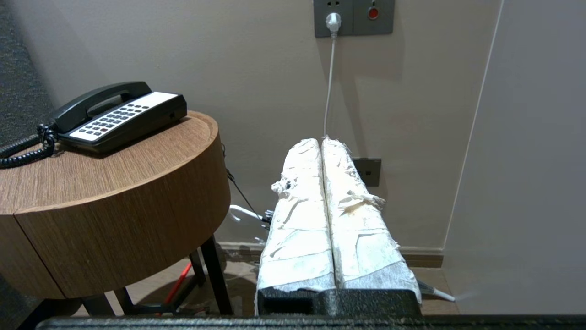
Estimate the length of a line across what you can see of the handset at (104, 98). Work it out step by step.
Real span ≈ 18.5 cm
Opposite edges: (54, 122), (141, 81)
Apparent span = √((141 - 54)² + (122 - 81)²) = 96 px
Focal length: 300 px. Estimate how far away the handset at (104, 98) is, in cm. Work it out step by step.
Distance from the camera = focal length · real span / apparent span = 300 · 18.5 / 96 = 57.8 cm
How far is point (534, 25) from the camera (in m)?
0.495
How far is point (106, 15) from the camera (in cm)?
68.2
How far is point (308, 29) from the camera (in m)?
0.645
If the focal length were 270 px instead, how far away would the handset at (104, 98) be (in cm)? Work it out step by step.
Distance from the camera = focal length · real span / apparent span = 270 · 18.5 / 96 = 52.0 cm
